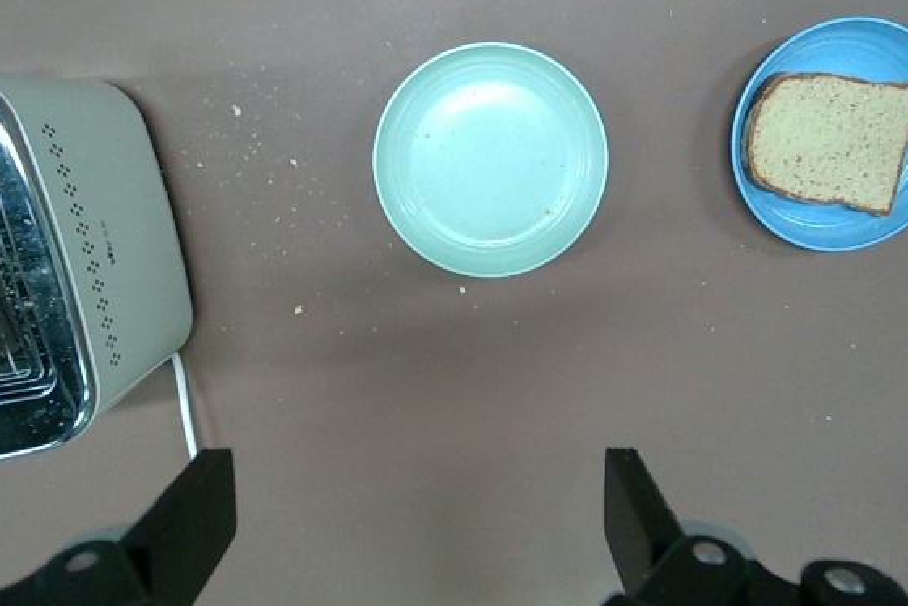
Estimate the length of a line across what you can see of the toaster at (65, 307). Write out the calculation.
Physical size ≈ 24.9 cm
Edge pixels: (65, 80), (65, 441)
Apparent size = 441 - 80 = 361 px
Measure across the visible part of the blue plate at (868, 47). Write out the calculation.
Physical size ≈ 19.8 cm
Edge pixels: (846, 18), (846, 250)
Apparent size = 250 - 18 = 232 px
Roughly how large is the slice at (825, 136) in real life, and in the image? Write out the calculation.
Physical size ≈ 13.5 cm
Edge pixels: (749, 122), (905, 151)
Apparent size = √((905 - 749)² + (151 - 122)²) = 159 px
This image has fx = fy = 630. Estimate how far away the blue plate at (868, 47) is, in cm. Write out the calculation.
Depth = focal length · physical size / apparent size = 630 · 19.8 / 232 = 53.8 cm
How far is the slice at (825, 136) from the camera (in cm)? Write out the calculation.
Depth = focal length · physical size / apparent size = 630 · 13.5 / 159 = 53.5 cm
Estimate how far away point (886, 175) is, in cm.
53.0
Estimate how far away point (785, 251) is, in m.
0.569
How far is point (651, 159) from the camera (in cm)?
55.4
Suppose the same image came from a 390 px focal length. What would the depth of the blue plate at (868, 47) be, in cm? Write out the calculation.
Depth = focal length · physical size / apparent size = 390 · 19.8 / 232 = 33.3 cm
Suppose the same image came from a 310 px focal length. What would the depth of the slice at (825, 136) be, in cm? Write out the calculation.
Depth = focal length · physical size / apparent size = 310 · 13.5 / 159 = 26.3 cm
